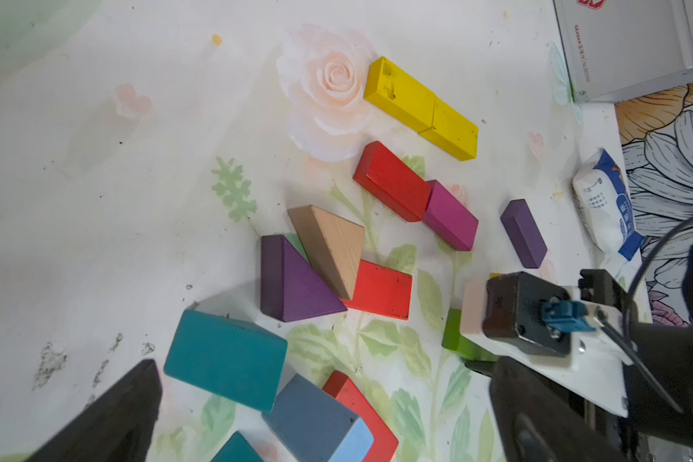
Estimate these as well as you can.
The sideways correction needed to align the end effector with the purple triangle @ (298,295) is 1.7 centimetres left.
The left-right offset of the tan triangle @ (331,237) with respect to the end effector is 0.1 centimetres right.
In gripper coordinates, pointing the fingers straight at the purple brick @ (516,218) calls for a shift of 18.2 centimetres right and 8.4 centimetres down.
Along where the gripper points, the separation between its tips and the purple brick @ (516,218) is 21.9 centimetres.
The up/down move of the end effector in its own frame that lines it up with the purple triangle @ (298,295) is 3.8 centimetres down.
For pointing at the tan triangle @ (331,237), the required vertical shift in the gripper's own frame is down.
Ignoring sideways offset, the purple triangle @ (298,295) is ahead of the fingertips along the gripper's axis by 7.1 centimetres.
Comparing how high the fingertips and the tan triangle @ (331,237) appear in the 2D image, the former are lower.
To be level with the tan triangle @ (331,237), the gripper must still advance 9.9 centimetres.
